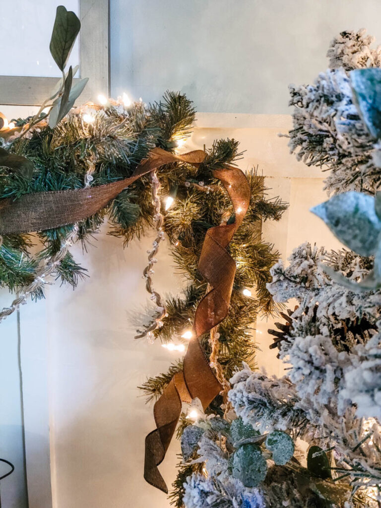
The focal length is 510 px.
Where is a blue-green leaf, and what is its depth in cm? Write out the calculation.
Location: (280, 446)
Edges: (274, 430), (286, 463)
Apparent span = √((286 − 274)² + (463 − 430)²) = 35 px
True span ≈ 4.9 cm
Depth = focal length × true span / apparent span = 510 × 4.9 / 35 = 71.4 cm
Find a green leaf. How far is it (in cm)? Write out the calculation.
Location: (63, 35)
Edges: (59, 68), (67, 11)
Apparent span = √((67 − 59)² + (68 − 11)²) = 58 px
True span ≈ 8.4 cm
Depth = focal length × true span / apparent span = 510 × 8.4 / 58 = 73.9 cm
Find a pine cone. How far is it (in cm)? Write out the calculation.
Location: (338, 331)
Edges: (268, 330), (375, 331)
Apparent span = √((375 − 268)² + (331 − 330)²) = 107 px
True span ≈ 15.5 cm
Depth = focal length × true span / apparent span = 510 × 15.5 / 107 = 73.9 cm
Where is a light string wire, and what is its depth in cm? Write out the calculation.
Location: (152, 262)
Edges: (152, 341), (156, 172)
Apparent span = √((156 − 152)² + (341 − 172)²) = 169 px
True span ≈ 33.1 cm
Depth = focal length × true span / apparent span = 510 × 33.1 / 169 = 99.9 cm
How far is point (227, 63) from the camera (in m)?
1.124
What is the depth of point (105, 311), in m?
1.177
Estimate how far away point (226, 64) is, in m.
1.125
